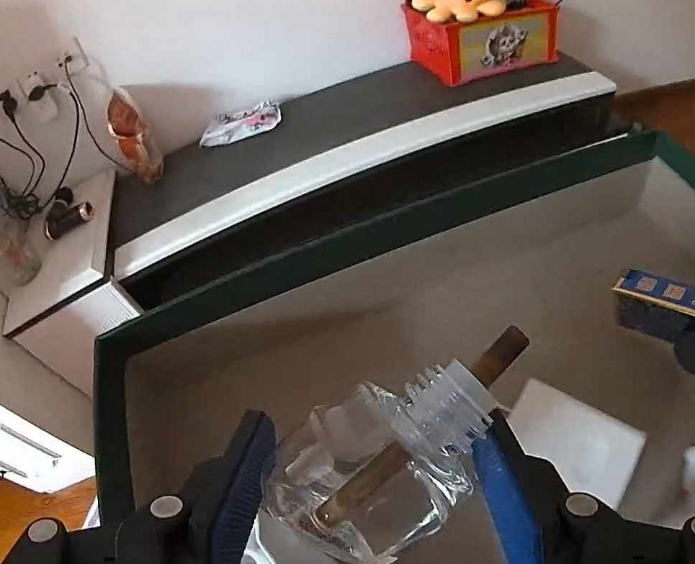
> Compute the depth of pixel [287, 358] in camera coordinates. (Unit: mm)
I'd say 193 millimeters.
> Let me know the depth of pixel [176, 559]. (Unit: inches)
Estimated at 2.4 inches.
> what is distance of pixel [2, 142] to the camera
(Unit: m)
The camera is 0.777 meters from pixel [2, 142].
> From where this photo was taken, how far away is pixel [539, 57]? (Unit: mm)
Close to 914 millimeters.
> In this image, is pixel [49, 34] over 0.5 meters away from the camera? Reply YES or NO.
YES
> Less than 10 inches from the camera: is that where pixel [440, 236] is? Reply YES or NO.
YES
